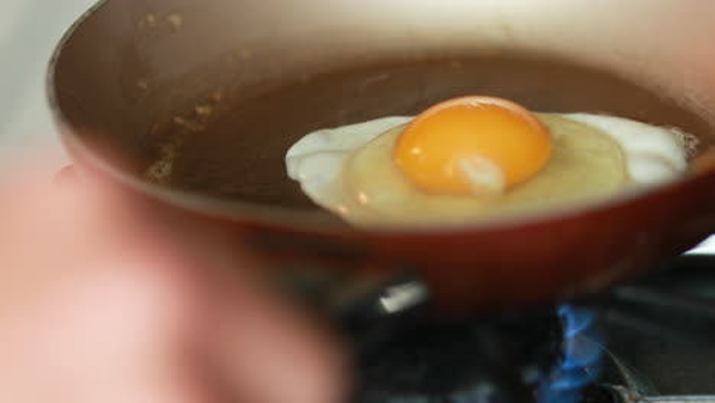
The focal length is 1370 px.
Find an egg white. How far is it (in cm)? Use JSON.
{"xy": [347, 141], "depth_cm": 38.7}
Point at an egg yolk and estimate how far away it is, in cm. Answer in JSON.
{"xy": [472, 147], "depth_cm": 34.6}
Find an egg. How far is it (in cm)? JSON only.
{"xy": [478, 162], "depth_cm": 34.4}
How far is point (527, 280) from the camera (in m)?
0.283
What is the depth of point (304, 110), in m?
0.405
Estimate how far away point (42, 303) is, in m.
0.333
